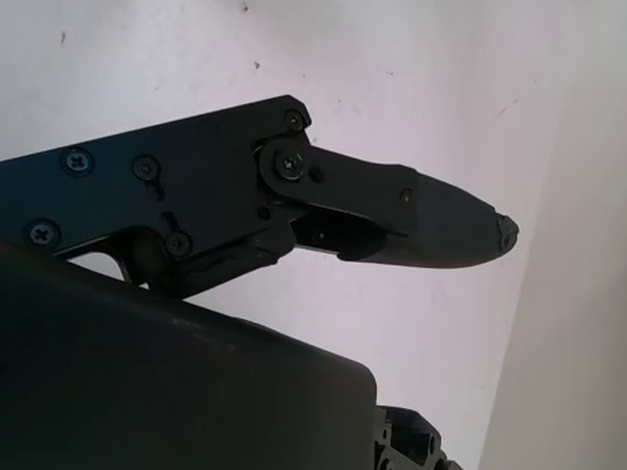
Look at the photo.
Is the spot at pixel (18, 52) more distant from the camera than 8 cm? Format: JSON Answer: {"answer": true}
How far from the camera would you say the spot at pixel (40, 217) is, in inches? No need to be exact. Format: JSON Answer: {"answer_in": 3}
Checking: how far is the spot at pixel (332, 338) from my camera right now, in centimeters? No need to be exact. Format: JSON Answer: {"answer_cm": 31}
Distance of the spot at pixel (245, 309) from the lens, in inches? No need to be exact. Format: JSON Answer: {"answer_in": 10}
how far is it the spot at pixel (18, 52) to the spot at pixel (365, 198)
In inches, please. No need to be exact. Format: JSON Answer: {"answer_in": 5}
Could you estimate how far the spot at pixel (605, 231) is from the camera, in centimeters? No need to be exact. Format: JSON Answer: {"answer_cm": 87}
